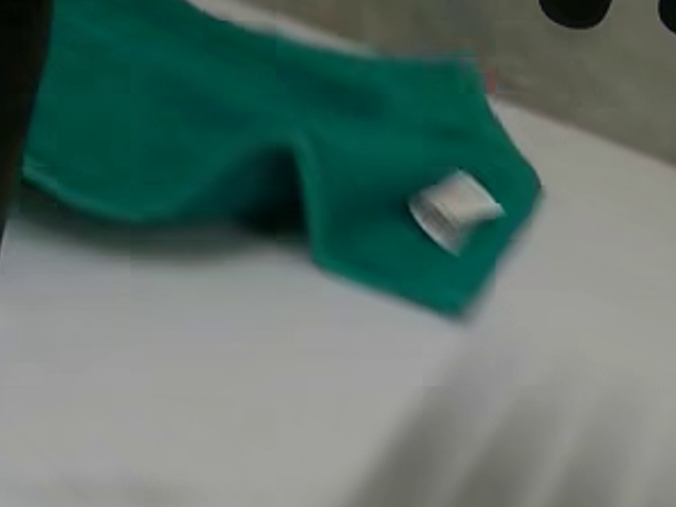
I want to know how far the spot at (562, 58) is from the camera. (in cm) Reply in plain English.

The spot at (562, 58) appears at a camera distance of 64.8 cm.

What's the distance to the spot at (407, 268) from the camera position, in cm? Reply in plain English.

The distance between the lens and the spot at (407, 268) is 34.5 cm.

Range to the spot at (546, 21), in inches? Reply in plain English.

Along the camera's viewing axis, the spot at (546, 21) is 25.4 in out.

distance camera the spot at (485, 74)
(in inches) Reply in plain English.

From the lens, the spot at (485, 74) is about 26.7 in away.

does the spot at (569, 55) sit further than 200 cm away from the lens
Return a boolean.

False

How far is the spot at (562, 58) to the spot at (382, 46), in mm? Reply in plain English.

The vector from the spot at (562, 58) to the spot at (382, 46) has a length of 142 mm.

